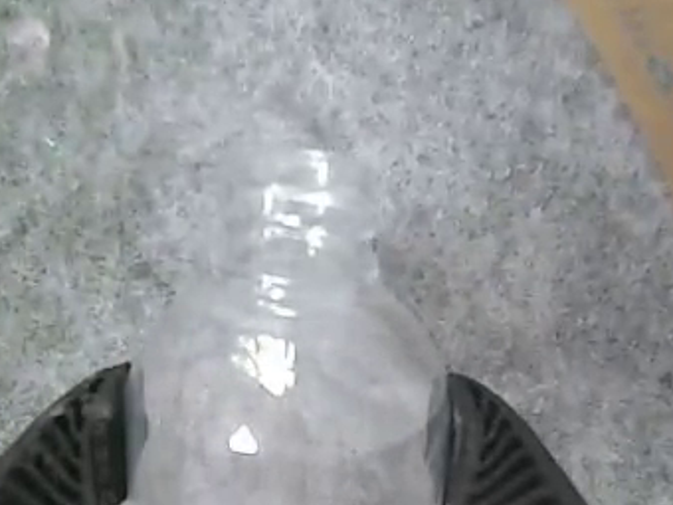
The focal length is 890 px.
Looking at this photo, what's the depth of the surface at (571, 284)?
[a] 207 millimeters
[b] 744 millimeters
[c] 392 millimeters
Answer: a
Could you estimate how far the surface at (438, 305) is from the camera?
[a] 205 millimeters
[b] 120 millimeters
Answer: a
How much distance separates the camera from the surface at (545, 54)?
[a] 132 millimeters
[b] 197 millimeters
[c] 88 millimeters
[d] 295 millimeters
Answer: b
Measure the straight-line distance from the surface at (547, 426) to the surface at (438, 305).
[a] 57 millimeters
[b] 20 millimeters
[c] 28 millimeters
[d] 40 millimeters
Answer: d
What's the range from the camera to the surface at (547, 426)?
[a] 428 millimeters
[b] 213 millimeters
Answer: b
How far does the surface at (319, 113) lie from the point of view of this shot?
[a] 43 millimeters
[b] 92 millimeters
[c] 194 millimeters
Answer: c
